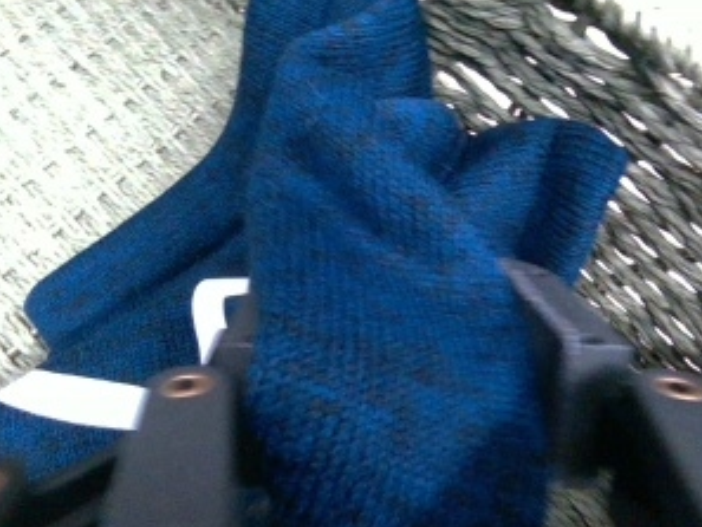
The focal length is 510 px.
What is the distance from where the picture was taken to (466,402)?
75mm

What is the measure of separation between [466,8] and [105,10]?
0.550ft

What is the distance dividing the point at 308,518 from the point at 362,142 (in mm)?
60

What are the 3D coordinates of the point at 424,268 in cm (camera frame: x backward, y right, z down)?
(-8.5, 1.2, 0.1)

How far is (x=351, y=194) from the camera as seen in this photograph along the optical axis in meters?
0.089

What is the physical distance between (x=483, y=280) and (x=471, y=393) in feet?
0.063

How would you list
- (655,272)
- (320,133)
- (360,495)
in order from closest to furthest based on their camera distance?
(360,495), (320,133), (655,272)

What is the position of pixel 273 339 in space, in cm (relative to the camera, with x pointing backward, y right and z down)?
(-7.6, -1.2, 1.1)

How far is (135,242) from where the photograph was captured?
0.181m

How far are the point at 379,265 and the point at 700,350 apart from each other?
121mm

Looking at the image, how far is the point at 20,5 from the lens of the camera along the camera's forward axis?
0.695 feet

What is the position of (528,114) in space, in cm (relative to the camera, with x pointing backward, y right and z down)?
(-13.3, 4.6, -3.9)

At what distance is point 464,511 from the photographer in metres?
0.071

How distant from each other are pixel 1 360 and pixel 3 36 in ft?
0.429

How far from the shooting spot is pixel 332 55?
0.316 ft

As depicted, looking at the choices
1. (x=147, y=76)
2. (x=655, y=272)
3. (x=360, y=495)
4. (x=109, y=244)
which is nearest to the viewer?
(x=360, y=495)

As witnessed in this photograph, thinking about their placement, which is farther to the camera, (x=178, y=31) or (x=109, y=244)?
(x=178, y=31)

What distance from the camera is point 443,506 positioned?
70 mm

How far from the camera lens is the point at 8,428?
0.143 meters

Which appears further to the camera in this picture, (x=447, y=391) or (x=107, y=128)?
(x=107, y=128)

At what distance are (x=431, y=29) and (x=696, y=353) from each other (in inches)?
4.81

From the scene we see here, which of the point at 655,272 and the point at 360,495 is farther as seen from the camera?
the point at 655,272

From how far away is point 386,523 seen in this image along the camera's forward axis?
6.9 cm
